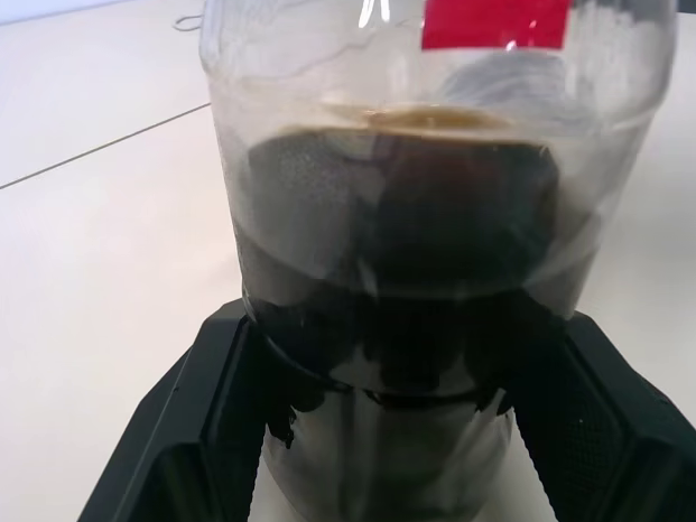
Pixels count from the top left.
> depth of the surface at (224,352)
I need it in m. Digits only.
0.068
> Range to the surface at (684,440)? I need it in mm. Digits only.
62
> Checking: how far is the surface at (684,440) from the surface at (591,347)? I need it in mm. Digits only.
17
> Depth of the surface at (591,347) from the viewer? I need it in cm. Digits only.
7.1
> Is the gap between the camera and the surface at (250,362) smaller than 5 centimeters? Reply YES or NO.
NO
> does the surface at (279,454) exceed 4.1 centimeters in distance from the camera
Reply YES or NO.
YES
